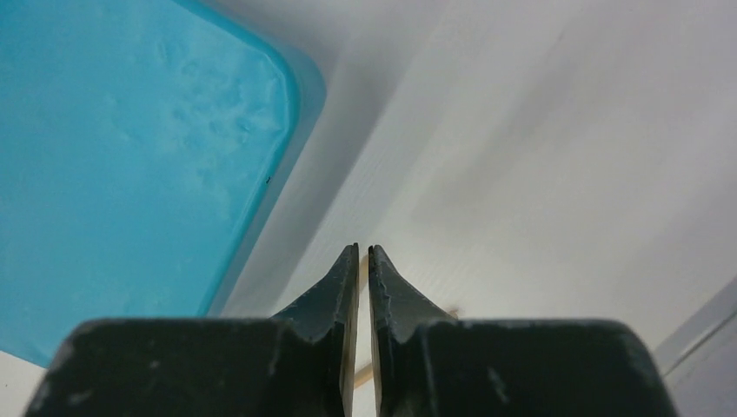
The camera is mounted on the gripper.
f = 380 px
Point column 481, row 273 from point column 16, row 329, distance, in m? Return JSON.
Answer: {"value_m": 0.242}
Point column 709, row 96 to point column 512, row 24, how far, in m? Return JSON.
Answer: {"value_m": 0.109}
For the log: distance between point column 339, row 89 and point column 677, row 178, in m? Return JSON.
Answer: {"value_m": 0.190}
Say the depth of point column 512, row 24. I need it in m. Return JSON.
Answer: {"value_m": 0.181}
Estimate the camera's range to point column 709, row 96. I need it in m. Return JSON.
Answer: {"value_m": 0.189}
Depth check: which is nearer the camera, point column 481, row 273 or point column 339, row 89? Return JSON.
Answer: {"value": "point column 339, row 89"}
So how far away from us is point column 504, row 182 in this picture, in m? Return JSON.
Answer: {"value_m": 0.207}
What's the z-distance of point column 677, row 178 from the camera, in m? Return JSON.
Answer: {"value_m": 0.204}
